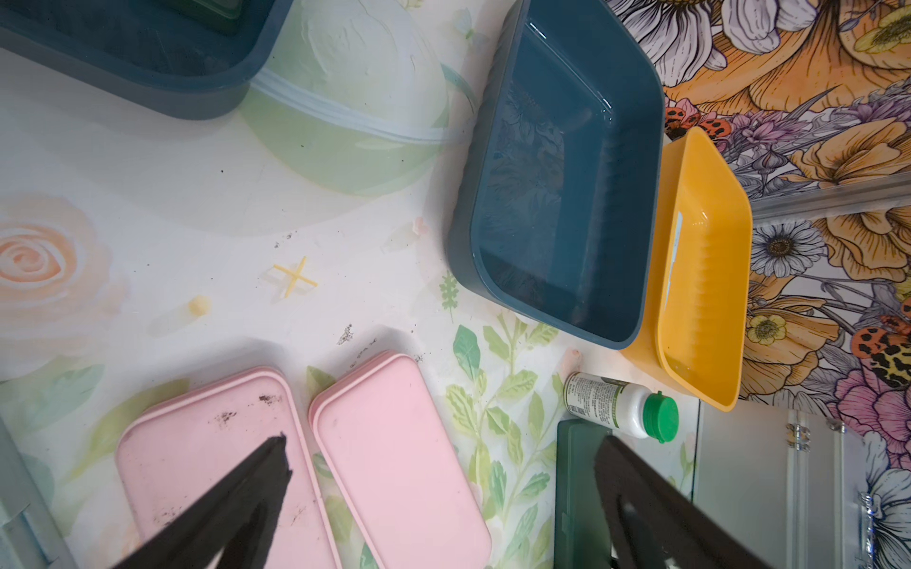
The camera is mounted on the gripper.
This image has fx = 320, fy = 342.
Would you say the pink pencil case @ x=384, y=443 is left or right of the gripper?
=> Left.
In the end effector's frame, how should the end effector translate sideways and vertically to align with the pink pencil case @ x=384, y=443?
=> Left 5 cm / down 12 cm.
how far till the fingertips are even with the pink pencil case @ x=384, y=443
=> 10 cm.
